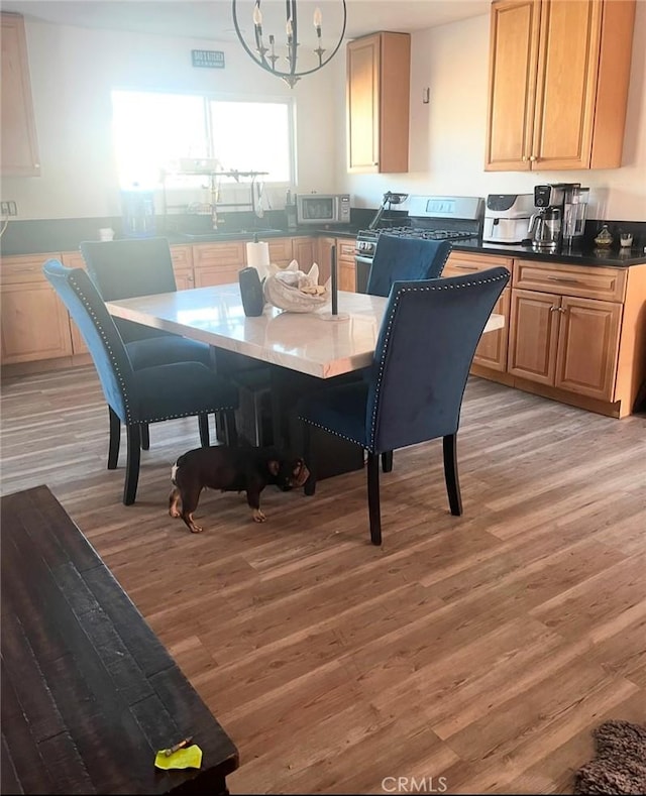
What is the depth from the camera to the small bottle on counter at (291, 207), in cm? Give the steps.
Edge pixels: (289, 189), (292, 229)
Real span across the view ~ 34.0 cm
Span in pixels = sqrt((292 - 289)**2 + (229 - 189)**2) = 40 px
Focal length ~ 680 px
Depth = focal length * real span / span in pixels = 680 * 34.0 / 40 = 578.0 cm
